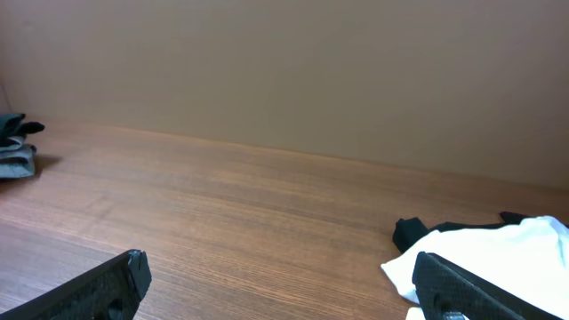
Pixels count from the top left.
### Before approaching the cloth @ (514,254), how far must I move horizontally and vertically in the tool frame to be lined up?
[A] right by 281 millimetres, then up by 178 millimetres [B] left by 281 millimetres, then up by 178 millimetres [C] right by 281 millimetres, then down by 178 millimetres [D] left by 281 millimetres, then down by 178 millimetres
[C]

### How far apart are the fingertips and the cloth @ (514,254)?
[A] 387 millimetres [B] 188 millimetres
[A]

